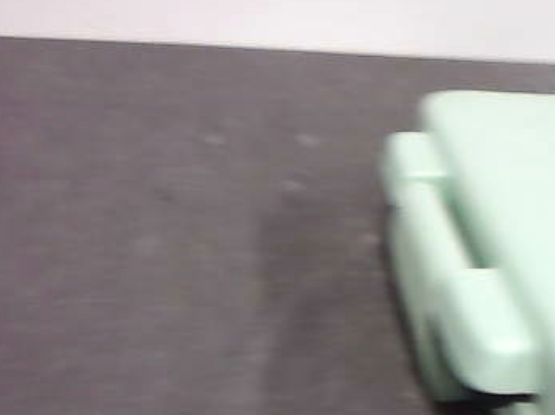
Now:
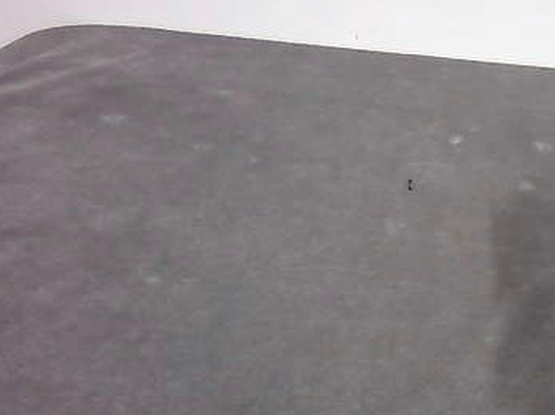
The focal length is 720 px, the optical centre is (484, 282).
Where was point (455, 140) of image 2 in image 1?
[212, 140]
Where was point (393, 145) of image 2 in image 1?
[143, 151]
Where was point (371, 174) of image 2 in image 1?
[119, 187]
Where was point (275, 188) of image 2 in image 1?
[5, 214]
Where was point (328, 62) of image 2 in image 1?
[62, 58]
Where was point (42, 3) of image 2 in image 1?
out of view
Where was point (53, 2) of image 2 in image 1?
out of view
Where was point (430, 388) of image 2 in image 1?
out of view
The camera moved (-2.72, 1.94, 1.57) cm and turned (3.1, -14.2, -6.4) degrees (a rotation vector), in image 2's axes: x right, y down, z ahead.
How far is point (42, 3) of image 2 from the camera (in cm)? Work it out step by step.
Same point in image 1: out of view, so can't triangulate
Depth ≈ 65.6 cm
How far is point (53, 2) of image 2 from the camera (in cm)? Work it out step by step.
Same point in image 1: out of view, so can't triangulate
Depth ≈ 65.6 cm
